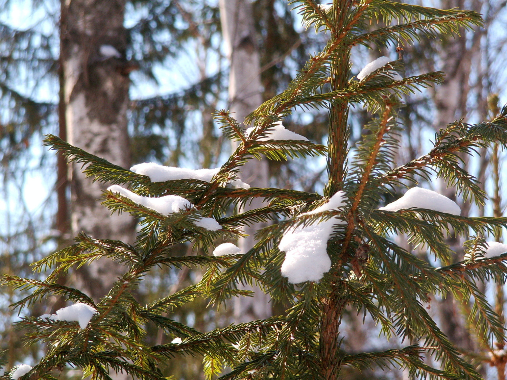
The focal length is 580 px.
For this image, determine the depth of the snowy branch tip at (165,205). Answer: Roughly 0.636 metres.
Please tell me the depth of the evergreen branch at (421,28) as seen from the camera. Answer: Roughly 0.676 metres.
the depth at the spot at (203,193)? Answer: Roughly 0.687 metres.
